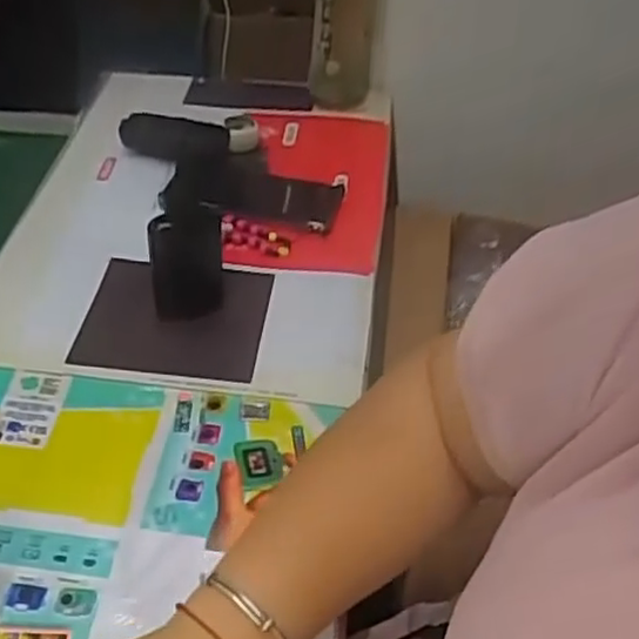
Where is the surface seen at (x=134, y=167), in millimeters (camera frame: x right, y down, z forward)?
(-193, -154, 847)

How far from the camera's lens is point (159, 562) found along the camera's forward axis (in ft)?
1.558

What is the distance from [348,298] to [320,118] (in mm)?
318

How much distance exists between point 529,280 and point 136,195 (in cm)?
55.1

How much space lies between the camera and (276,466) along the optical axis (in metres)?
0.543

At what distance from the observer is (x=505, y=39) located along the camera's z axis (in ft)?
3.275

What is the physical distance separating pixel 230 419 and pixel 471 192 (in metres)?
0.656

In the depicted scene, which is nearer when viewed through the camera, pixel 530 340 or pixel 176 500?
pixel 530 340

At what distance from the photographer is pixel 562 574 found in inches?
11.50

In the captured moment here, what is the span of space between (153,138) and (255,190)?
0.381 feet

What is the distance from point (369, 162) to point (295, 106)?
0.130 m

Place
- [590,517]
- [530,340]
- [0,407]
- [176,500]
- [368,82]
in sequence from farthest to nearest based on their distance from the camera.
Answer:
1. [368,82]
2. [0,407]
3. [176,500]
4. [530,340]
5. [590,517]

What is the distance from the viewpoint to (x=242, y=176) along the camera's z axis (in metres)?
0.853

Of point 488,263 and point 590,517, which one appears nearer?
point 590,517

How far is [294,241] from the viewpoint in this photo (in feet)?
2.470

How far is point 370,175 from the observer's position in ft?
2.818

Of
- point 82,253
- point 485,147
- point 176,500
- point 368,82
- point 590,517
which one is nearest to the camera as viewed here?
point 590,517

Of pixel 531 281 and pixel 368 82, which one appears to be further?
pixel 368 82

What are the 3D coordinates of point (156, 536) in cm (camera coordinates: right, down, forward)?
(-10.4, 13.8, 48.6)

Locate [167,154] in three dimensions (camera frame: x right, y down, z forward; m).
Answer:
(-0.159, -0.166, 0.849)

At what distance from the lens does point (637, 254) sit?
0.326 m

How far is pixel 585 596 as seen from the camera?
277mm

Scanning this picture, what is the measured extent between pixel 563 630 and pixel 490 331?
13.3 centimetres
